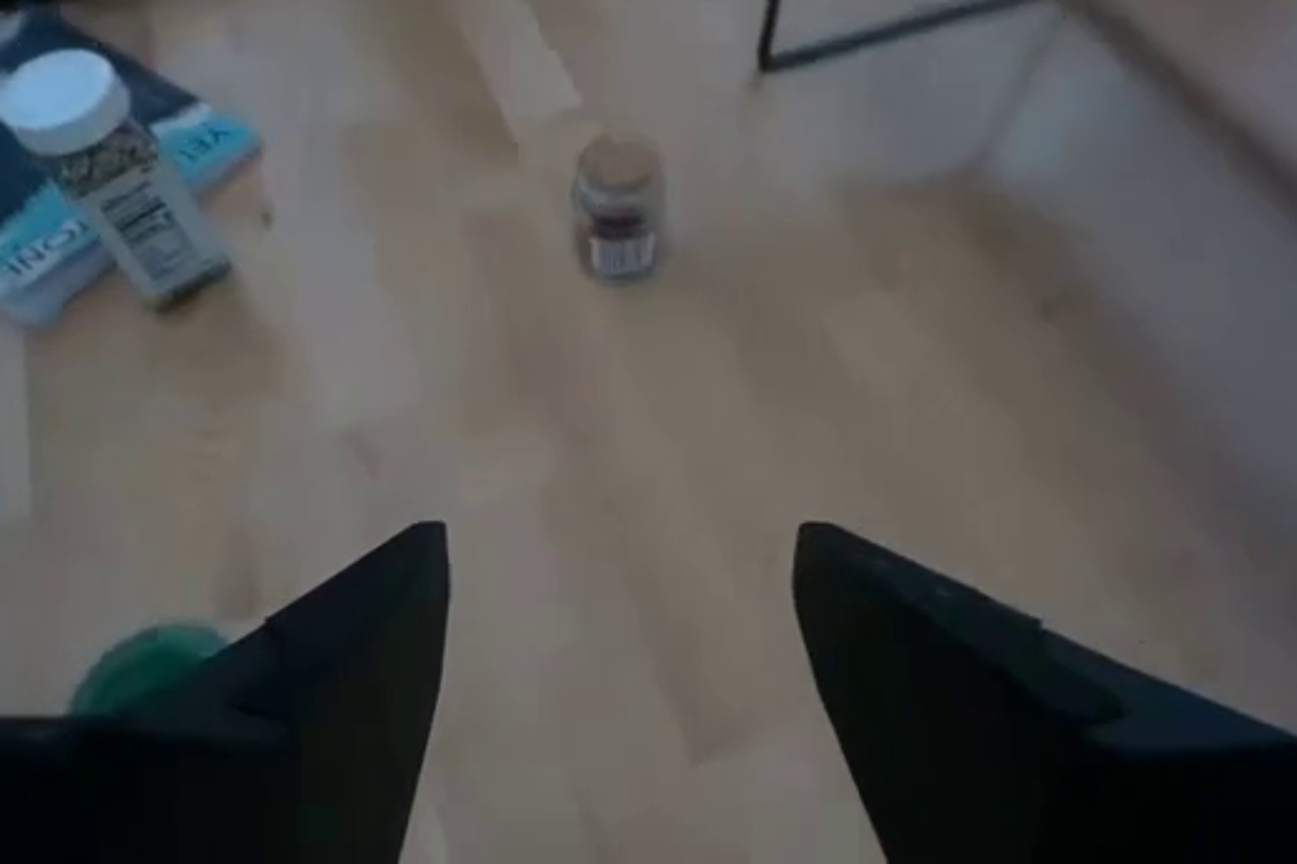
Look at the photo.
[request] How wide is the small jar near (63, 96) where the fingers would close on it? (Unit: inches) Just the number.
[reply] 1.6
